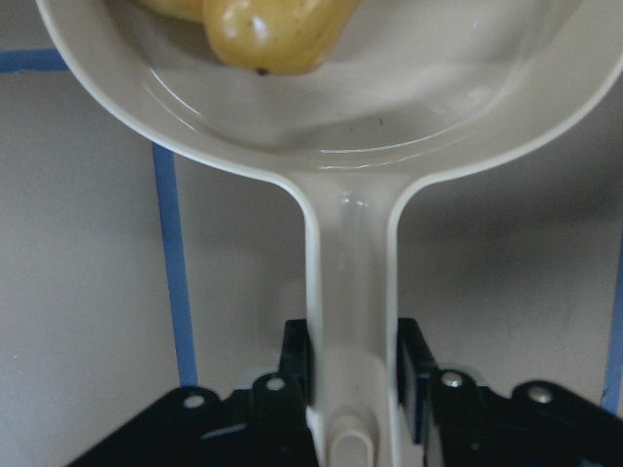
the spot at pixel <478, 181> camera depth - 0.230 meters
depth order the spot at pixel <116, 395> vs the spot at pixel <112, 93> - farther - the spot at pixel <116, 395>
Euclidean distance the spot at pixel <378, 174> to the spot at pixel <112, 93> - 0.097 meters
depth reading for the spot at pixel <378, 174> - 0.157 meters
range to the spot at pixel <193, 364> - 0.249 meters
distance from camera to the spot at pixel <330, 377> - 0.150 meters
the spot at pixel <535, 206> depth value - 0.235 meters
